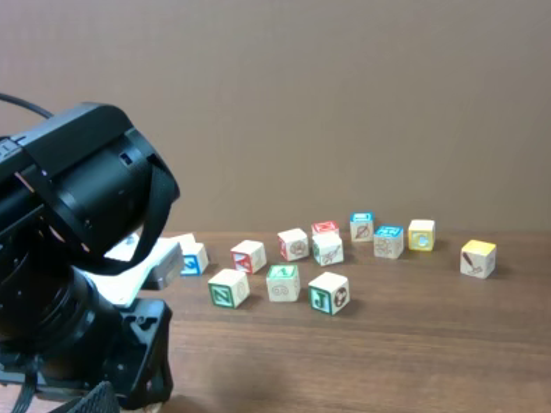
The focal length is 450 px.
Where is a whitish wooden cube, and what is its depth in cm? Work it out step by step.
Pixel: (328, 288)
Endpoints: (310, 288), (349, 298)
Size in the image = sqrt((349 - 310)**2 + (298 - 288)**2) = 40 px
Physical size ~ 4.2 cm
Depth = focal length * physical size / size in the image = 450 * 4.2 / 40 = 47.2 cm
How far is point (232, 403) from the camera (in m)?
0.360
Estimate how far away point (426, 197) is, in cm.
61.1
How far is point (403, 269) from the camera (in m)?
0.534
